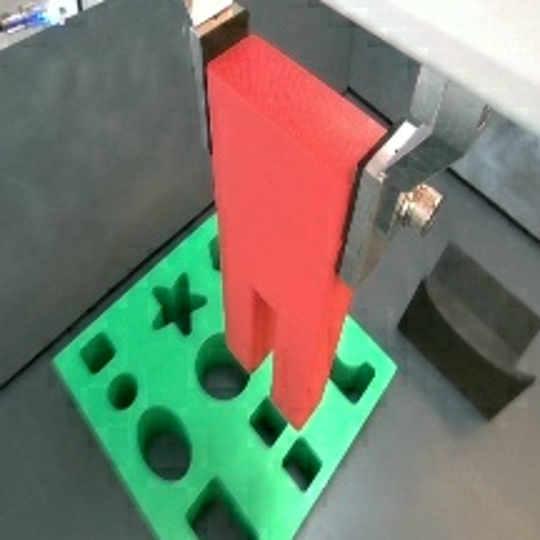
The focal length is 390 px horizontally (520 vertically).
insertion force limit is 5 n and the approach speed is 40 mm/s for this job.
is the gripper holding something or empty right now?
holding something

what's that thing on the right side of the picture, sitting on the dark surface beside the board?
a dark block with a curved cut-out

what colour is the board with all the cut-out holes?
the board is green.

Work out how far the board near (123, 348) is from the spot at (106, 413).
1.9 inches

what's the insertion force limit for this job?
the insertion force limit is 5 n.

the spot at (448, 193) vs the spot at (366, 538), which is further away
The spot at (448, 193)

